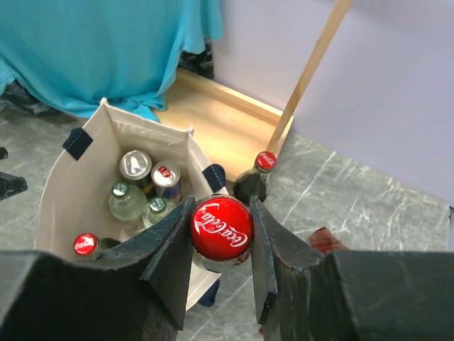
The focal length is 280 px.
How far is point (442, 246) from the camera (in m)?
0.669
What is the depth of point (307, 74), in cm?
41.8
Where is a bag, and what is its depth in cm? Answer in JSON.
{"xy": [84, 173], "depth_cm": 40.9}
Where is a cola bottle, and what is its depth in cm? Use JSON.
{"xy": [251, 184], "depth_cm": 43.8}
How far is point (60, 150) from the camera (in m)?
0.641
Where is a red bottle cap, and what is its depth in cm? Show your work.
Location: (265, 161)
Endpoints: (258, 155), (274, 166)
Size in pixels = √((274 - 258)² + (166 - 155)²) = 19 px
True size ≈ 2.6 cm
Depth = focal length · true size / size in pixels = 280 · 2.6 / 19 = 38.3 cm
